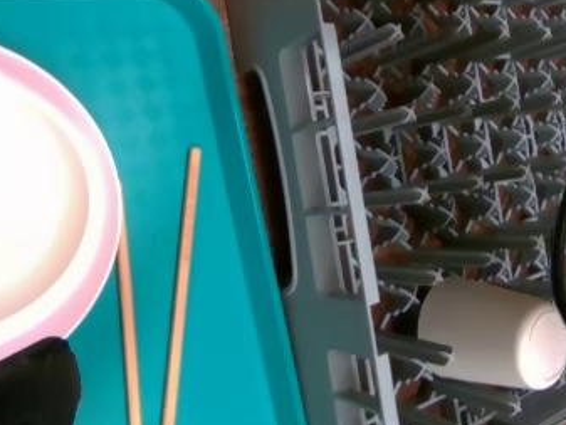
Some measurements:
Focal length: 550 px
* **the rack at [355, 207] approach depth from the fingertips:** 0.20 m
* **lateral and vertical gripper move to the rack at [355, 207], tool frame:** right 0.01 m, down 0.08 m
